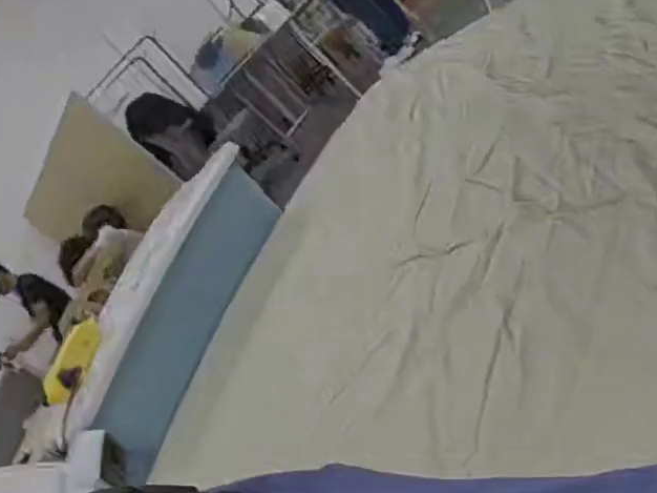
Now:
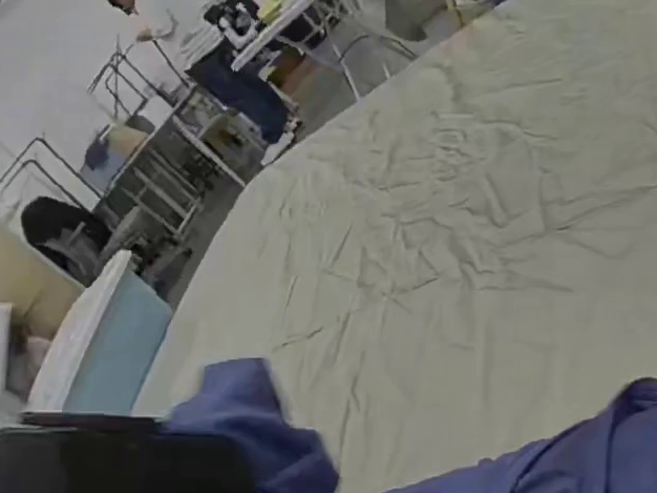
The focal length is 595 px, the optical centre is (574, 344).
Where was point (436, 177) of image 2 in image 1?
[611, 85]
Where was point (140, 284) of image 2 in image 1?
[245, 180]
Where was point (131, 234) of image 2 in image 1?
[239, 135]
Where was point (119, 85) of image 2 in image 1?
out of view
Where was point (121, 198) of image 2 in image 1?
[230, 99]
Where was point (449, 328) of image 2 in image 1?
[640, 261]
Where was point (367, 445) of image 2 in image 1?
[523, 389]
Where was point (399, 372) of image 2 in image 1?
[569, 307]
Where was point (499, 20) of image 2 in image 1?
out of view
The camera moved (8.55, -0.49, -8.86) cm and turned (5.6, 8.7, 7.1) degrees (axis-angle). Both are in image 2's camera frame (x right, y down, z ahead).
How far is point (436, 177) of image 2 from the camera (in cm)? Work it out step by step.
Match in image 1: (611, 85)
Lens distortion: too large to triangulate
Depth: about 68.0 cm
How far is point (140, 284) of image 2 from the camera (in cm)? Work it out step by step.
Match in image 1: (245, 180)
Lens distortion: too large to triangulate
Depth: about 96.5 cm
